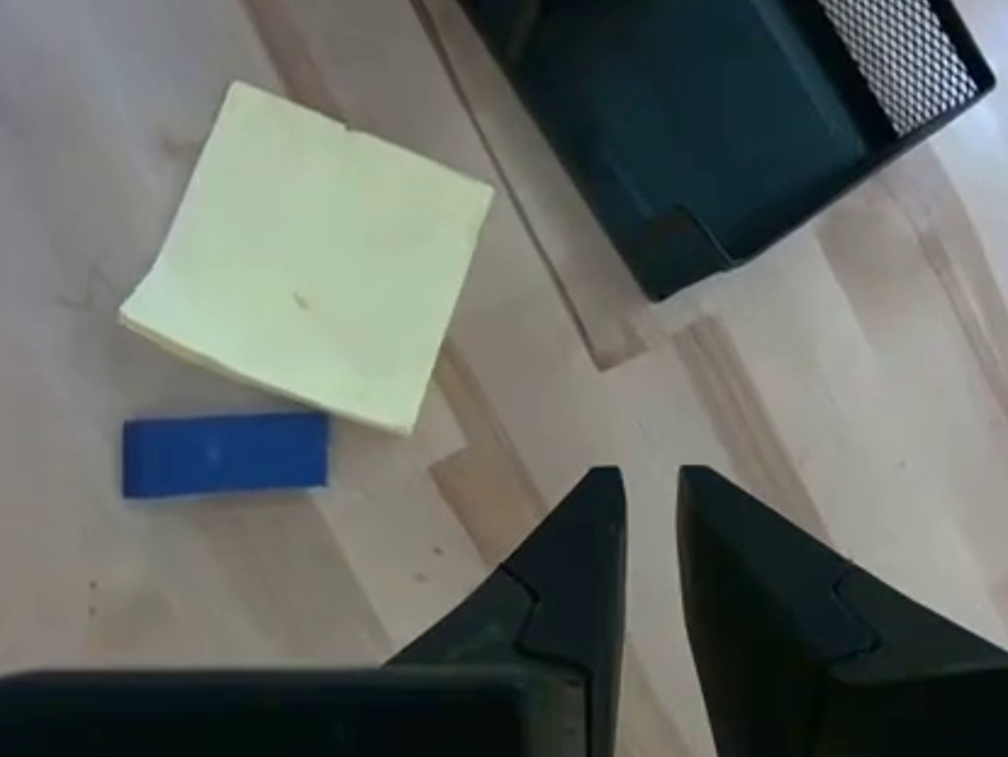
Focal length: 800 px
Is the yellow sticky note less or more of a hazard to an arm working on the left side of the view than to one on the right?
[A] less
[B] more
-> B
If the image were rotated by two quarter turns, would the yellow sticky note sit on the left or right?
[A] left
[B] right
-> B
